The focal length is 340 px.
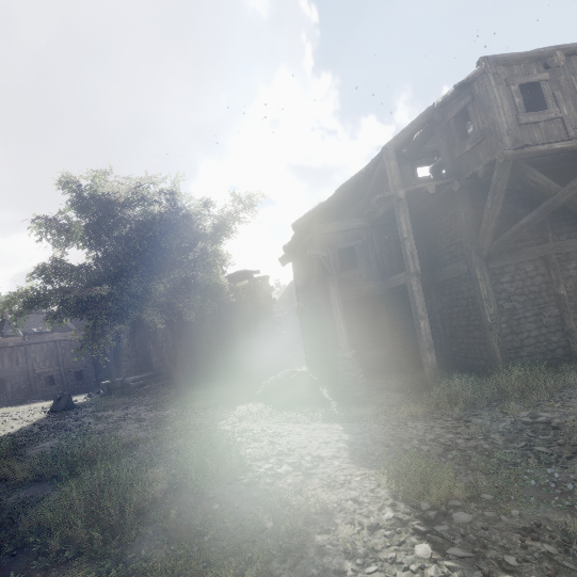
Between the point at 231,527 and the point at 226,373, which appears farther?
the point at 226,373

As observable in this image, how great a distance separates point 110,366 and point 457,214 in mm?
33765

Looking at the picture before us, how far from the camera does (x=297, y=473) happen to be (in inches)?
237

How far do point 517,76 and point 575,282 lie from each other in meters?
6.89

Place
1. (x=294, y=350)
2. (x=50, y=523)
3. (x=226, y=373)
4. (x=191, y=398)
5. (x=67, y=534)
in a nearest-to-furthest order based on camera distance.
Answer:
(x=67, y=534) → (x=50, y=523) → (x=191, y=398) → (x=226, y=373) → (x=294, y=350)

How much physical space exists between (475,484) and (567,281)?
10296 mm

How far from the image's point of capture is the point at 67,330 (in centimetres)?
3394

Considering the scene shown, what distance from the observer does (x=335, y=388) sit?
12980 millimetres

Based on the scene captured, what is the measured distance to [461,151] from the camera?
1189 cm

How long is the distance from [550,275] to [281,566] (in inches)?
498

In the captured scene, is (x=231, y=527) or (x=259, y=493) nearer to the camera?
(x=231, y=527)

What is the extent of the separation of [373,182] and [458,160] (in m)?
2.82

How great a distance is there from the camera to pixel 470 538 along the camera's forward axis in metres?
3.97

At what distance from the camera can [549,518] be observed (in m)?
4.18

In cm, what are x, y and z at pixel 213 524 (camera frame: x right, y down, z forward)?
(-110, 347, 477)

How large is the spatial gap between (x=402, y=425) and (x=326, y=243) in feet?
26.1

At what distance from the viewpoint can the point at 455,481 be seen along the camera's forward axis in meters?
4.98

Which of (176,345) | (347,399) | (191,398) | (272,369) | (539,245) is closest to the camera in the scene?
(347,399)

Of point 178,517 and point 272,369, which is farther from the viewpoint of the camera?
point 272,369

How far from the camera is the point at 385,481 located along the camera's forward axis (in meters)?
5.53

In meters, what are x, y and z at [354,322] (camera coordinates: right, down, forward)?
(3.06, 1.64, 16.00)

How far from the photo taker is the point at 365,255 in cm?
1426

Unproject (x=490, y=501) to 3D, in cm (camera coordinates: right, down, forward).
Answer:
(282, 300, 473)
